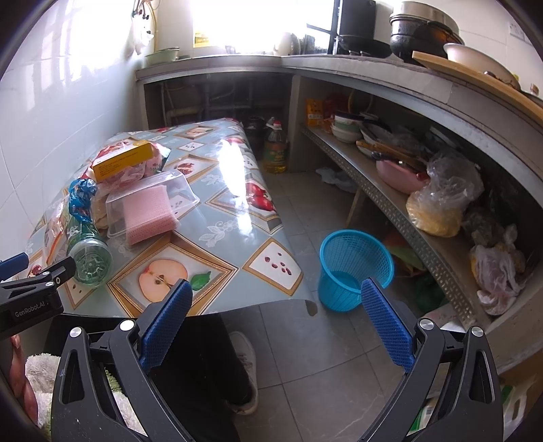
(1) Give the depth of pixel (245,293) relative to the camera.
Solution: 22.0cm
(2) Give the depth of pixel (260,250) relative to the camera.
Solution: 26.9cm
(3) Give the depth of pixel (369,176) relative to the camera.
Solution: 70.7cm
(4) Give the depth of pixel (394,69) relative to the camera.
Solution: 35.3cm
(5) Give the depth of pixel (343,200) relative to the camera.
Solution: 119.4cm
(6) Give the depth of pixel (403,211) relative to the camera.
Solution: 56.6cm
